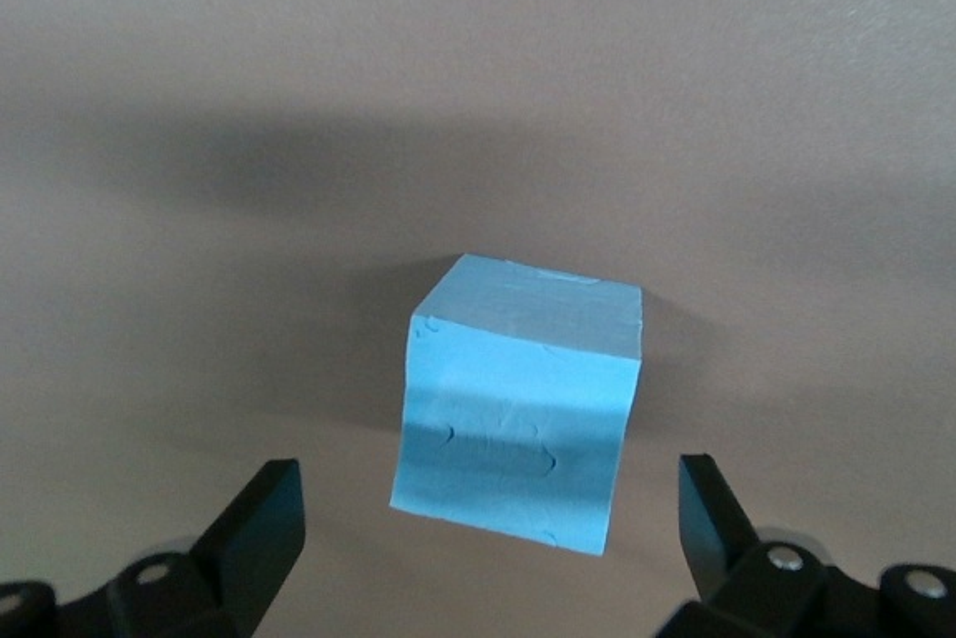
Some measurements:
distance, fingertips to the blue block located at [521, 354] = 37 mm.
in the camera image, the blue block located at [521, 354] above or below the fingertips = Above.
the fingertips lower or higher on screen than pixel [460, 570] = Higher.
